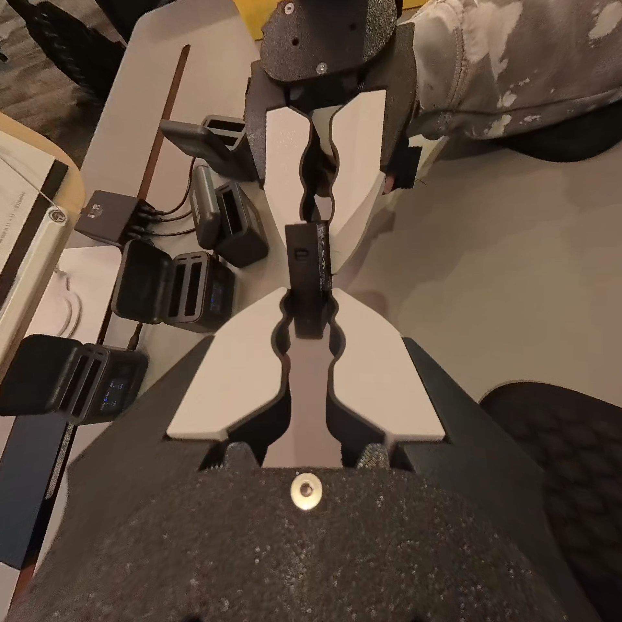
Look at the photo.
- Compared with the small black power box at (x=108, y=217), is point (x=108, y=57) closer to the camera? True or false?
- false
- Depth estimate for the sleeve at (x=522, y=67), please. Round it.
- 20 cm
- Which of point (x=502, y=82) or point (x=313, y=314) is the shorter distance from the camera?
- point (x=313, y=314)
